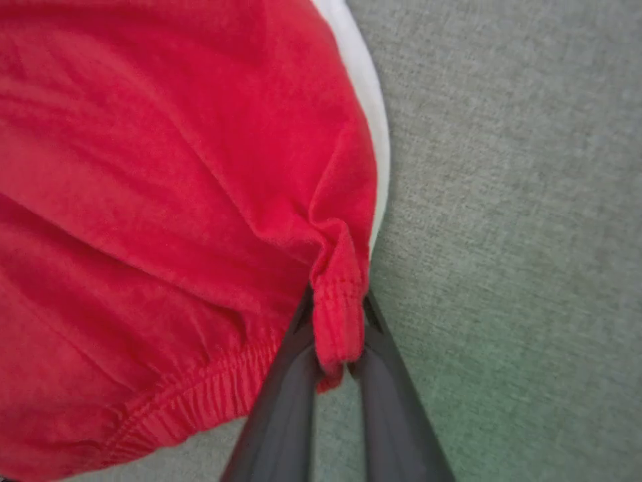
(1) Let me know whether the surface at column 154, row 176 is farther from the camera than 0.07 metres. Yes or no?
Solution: Yes
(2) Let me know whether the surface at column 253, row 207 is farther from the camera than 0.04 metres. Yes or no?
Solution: Yes
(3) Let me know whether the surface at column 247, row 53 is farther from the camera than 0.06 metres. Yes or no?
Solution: Yes
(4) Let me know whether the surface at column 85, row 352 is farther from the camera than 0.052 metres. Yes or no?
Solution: Yes
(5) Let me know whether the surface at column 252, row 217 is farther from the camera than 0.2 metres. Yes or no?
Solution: No
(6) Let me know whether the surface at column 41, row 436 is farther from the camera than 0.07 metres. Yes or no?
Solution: Yes
